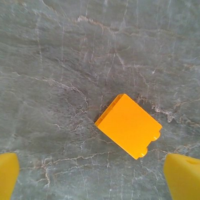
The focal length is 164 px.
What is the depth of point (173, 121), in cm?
13.8
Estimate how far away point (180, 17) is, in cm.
14.0
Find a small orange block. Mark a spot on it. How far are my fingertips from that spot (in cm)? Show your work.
Where the fingertips would meet: pixel (90, 160), depth ≈ 9.4 cm
Small orange block: pixel (129, 125), depth ≈ 11.7 cm
Ahead = object depth − fingertip depth = 11.7 − 9.4 = 2.3 cm
Right of the fingertips ≈ 2.8 cm
Down from the fingertips ≈ -1.7 cm
Distance = √(ahead² + right² + down²) = √(2.3² + 2.8² + (-1.7)²) = 4.0 cm
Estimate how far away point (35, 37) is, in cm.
12.6
